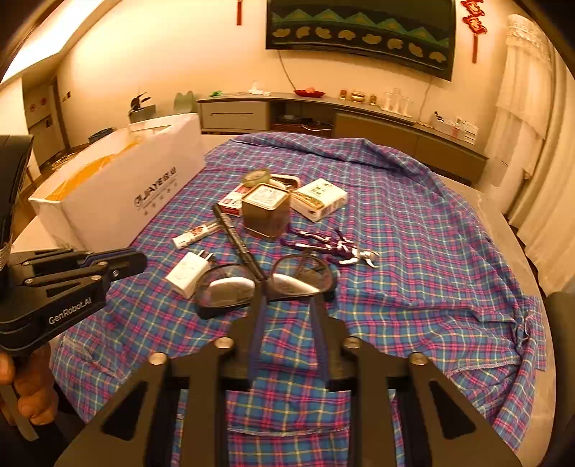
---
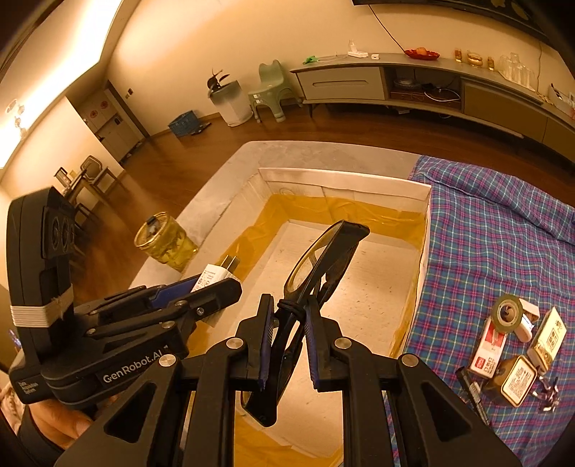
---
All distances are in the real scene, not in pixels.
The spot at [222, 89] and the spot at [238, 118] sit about 378 millimeters from each other.
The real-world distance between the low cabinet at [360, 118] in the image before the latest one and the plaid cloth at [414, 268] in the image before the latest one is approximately 1322 millimeters.
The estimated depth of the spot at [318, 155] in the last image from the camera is 472 millimeters.
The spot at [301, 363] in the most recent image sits 246 millimeters from the camera.
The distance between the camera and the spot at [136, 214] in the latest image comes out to 1860 millimeters.
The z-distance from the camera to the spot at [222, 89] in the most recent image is 1677 millimeters.
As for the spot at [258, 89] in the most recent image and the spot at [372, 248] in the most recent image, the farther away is the spot at [258, 89] in the most recent image.
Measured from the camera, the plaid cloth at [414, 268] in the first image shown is 248 millimeters away.
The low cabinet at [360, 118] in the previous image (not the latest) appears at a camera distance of 1215 millimeters.
